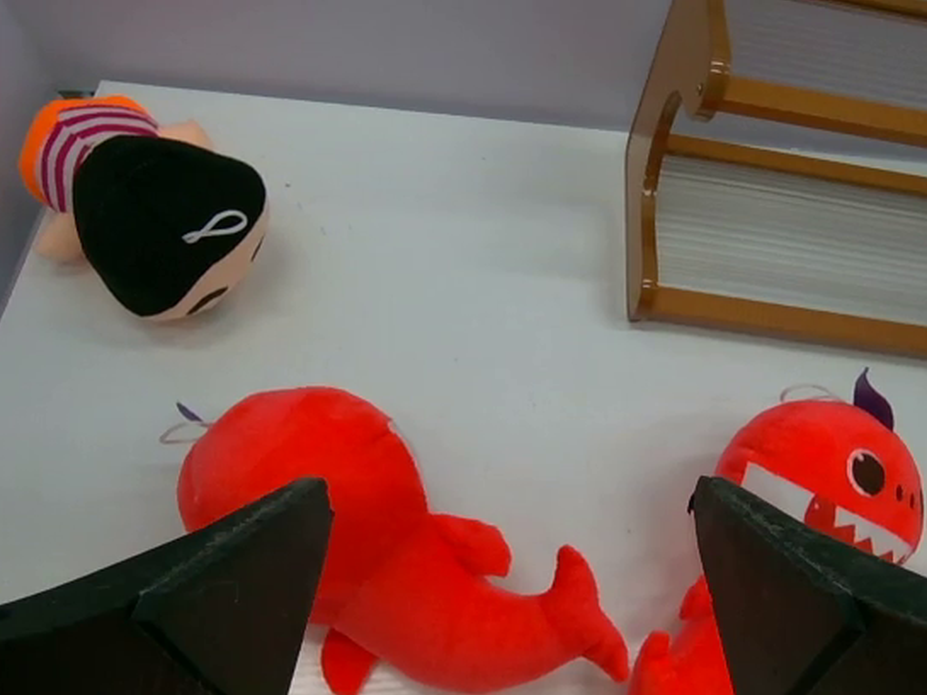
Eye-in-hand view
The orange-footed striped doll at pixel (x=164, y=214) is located 30.4 centimeters from the end effector's fingertips.
